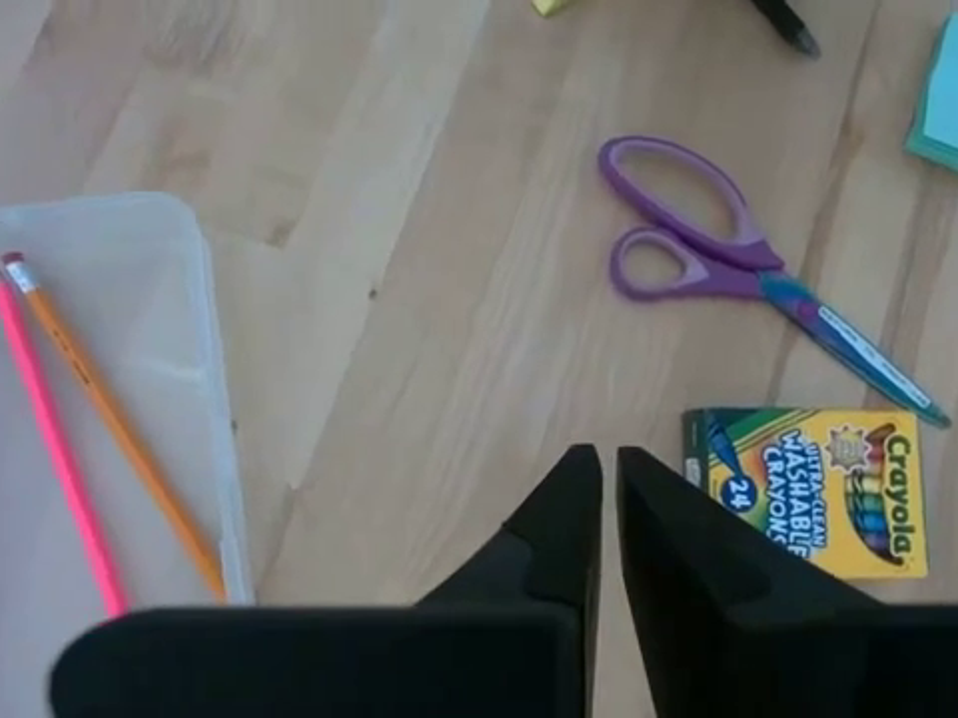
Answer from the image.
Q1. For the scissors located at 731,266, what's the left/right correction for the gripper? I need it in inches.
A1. 2.9 in to the right, roughly.

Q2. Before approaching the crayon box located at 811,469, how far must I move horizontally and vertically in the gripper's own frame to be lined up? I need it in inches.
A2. To line the gripper up with the crayon box located at 811,469 in its own frame, it should move 3.9 in to the right and 3.2 in down.

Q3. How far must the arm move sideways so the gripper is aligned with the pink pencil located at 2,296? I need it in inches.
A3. My estimate is 9.6 in to the left.

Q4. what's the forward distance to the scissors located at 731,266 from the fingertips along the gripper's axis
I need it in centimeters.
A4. 20.4 cm in the pointing direction.

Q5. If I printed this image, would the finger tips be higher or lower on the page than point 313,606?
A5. In the image, the finger tips appear higher than point 313,606.

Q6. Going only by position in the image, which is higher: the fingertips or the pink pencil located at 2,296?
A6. In the image, the pink pencil located at 2,296 appears higher than the fingertips.

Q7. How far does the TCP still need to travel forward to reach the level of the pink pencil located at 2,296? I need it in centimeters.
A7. About 16.9 cm along the axis.

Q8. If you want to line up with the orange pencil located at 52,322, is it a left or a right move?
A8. Left, as far as I can tell.

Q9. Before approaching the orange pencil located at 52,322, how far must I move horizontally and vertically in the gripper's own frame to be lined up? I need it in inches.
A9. Shift 8.8 in to the left and 0.8 in down.

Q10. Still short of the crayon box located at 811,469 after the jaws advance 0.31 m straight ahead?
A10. no

